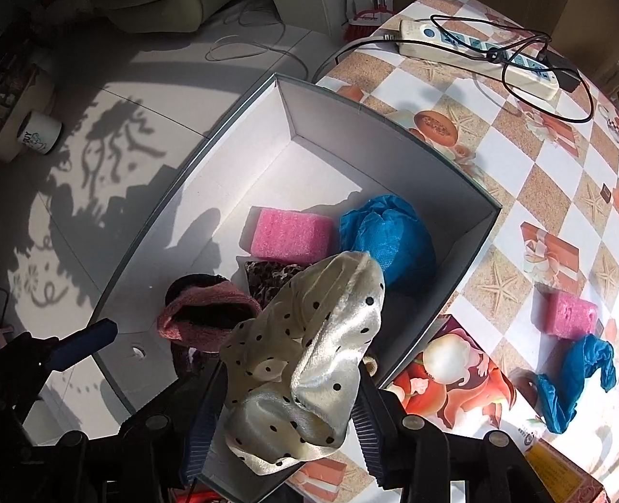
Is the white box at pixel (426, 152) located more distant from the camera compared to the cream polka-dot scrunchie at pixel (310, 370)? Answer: yes
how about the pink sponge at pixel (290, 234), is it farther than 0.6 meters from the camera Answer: no
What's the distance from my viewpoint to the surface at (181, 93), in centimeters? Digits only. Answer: 108.7
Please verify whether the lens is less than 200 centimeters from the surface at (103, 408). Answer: yes
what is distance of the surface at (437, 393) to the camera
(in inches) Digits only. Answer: 7.2
